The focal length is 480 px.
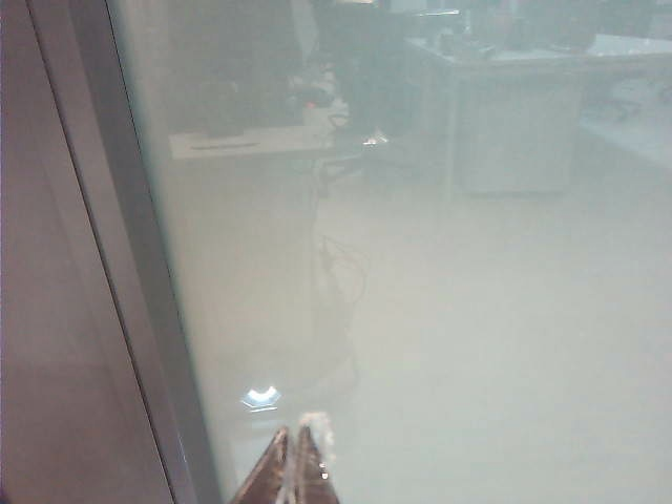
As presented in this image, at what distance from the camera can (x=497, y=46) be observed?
37.1cm

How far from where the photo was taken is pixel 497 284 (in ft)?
1.498

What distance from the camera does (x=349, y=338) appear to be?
49.4 centimetres

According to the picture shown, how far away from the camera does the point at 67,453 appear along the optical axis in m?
0.559

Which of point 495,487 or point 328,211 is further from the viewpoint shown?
point 495,487

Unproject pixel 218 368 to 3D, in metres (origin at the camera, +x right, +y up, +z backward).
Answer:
(-0.133, -0.127, -0.519)

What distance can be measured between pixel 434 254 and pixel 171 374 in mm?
294

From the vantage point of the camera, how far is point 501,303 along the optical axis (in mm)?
465

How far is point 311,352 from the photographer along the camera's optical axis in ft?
1.652

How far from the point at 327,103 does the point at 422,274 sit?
7.13 inches

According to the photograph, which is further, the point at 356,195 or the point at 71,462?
the point at 71,462

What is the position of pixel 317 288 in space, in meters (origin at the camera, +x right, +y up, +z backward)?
(-0.024, -0.037, -0.471)

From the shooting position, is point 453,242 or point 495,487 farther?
point 495,487

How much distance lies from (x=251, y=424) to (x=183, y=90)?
367 millimetres

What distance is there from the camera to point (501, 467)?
55.7cm

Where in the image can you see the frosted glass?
(473, 347)

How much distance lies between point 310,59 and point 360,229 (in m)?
0.151

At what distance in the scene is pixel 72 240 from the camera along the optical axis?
43.6 cm
